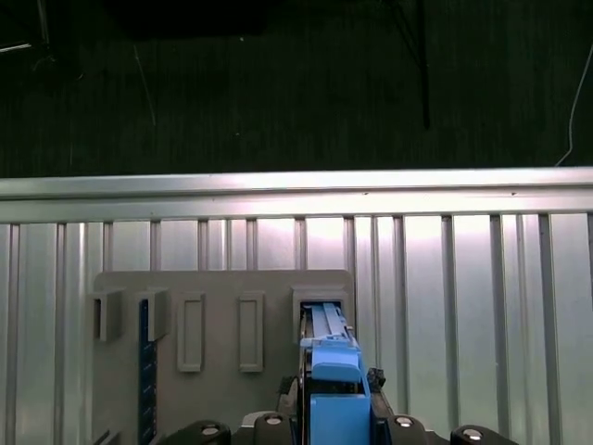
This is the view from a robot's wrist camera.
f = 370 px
Input: Depth-wise, pixel (461,15) or pixel (99,198): which comes first?
Output: Pixel (99,198).
Input: Would you say pixel (375,388) lies more than 9.1 cm from where the camera is?
Output: Yes.
Input: How far back from the lens is pixel (81,359)? In centimeters, please.
Output: 28.9 cm.
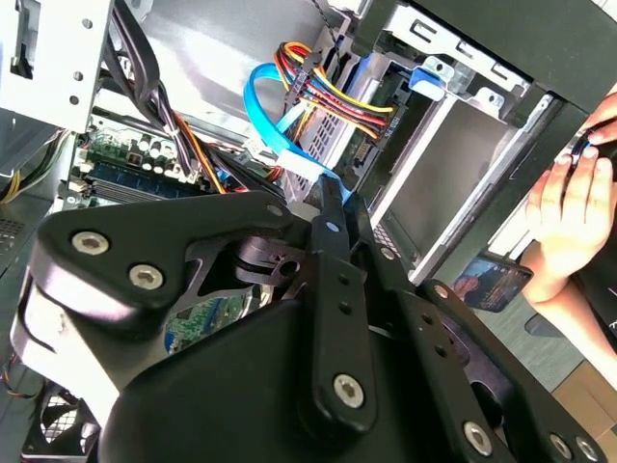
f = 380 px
Input: Depth-wise, pixel (555,257) or pixel (463,359): which comes first?
Output: Pixel (463,359).
Input: Would you say pixel (229,168) lies more than 20 cm from where the camera is?
Output: Yes.
Input: How far back from the lens is pixel (164,304)? In centimeters, please.
Output: 6.7 cm.
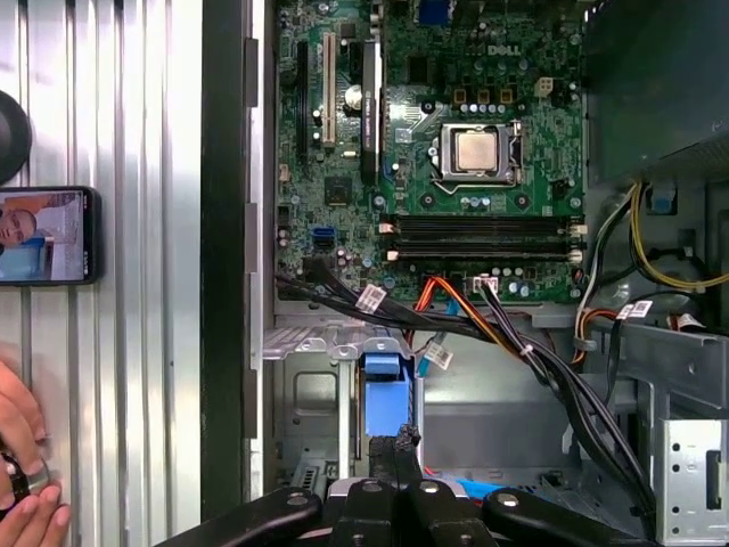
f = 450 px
Input: Would you say pixel (137,180) lies more than 20 cm from where the camera is?
Output: Yes.
Input: How far back from the lens is pixel (376,18)? In centimeters, please.
Output: 29.9 cm.
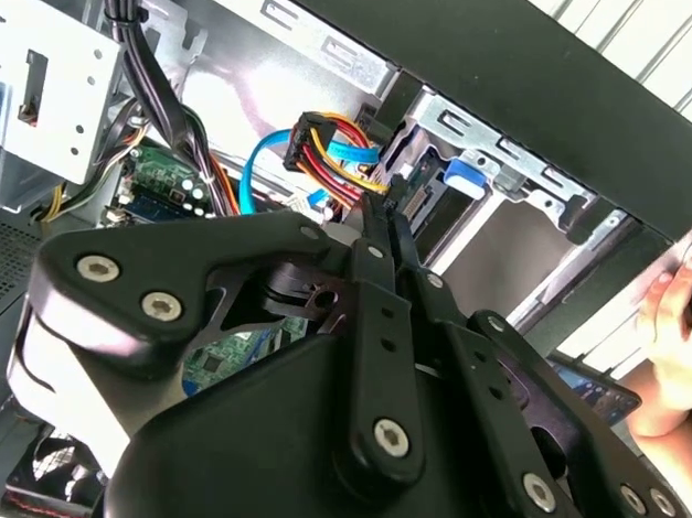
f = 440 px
Input: Would you say pixel (236,123) lies more than 14 cm from where the camera is?
Output: Yes.
Input: How far back from the lens is pixel (501,424)? In centimeters, please.
Output: 7.6 cm.
